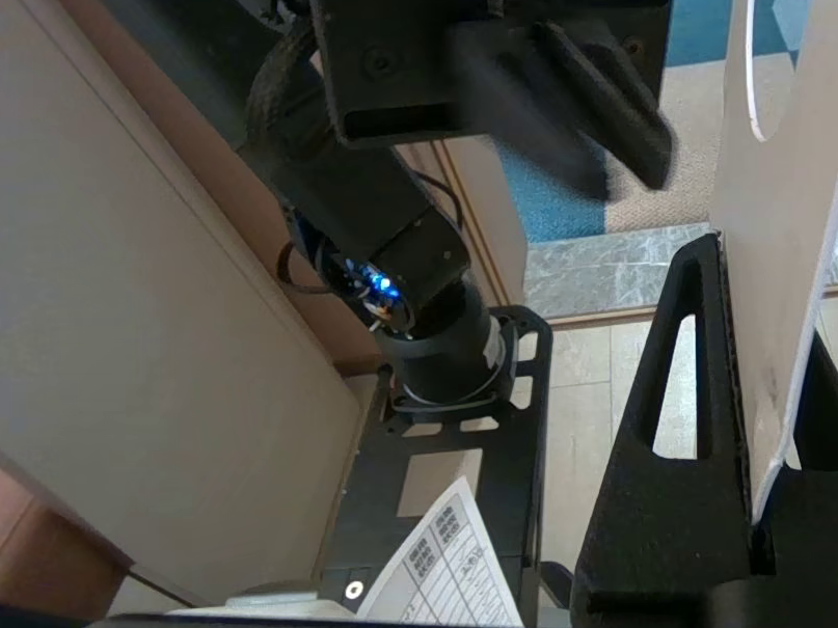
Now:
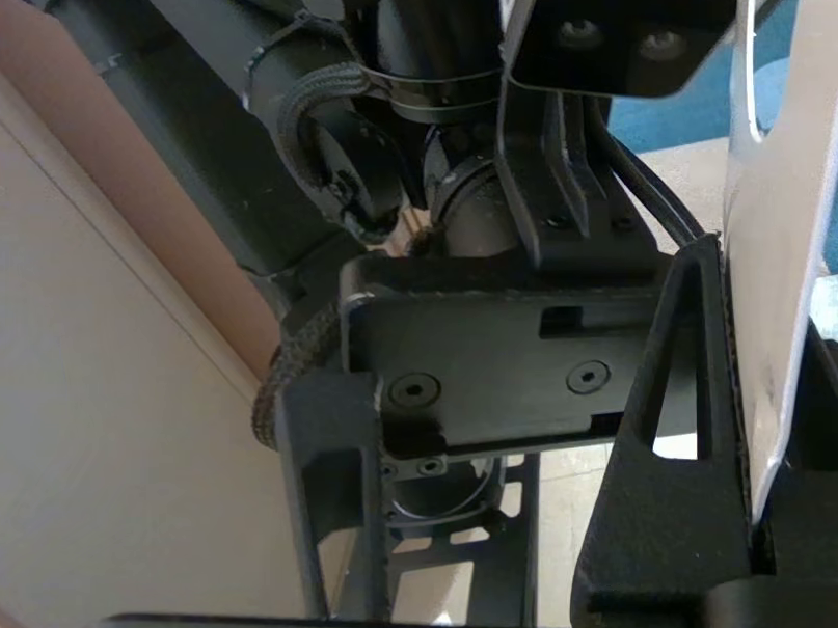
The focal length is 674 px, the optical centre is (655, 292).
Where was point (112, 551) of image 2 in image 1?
[129, 425]
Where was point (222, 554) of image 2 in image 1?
[234, 437]
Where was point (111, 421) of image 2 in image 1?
[124, 300]
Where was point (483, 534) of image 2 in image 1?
[492, 423]
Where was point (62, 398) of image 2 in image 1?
[75, 272]
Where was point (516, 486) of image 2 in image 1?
[527, 380]
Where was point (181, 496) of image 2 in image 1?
[193, 379]
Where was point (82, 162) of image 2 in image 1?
[87, 30]
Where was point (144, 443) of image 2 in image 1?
[157, 324]
